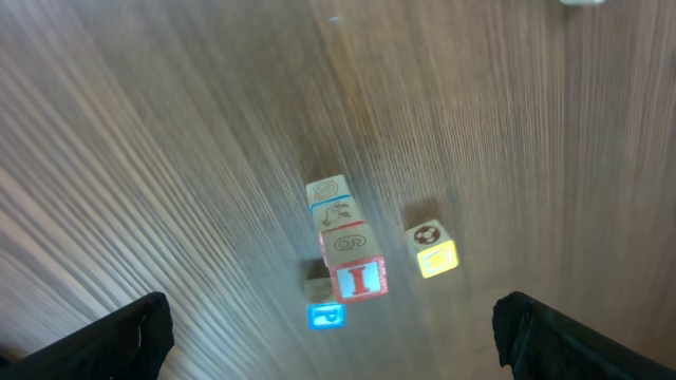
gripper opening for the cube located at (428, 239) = 3 cm
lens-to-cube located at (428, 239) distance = 27 cm
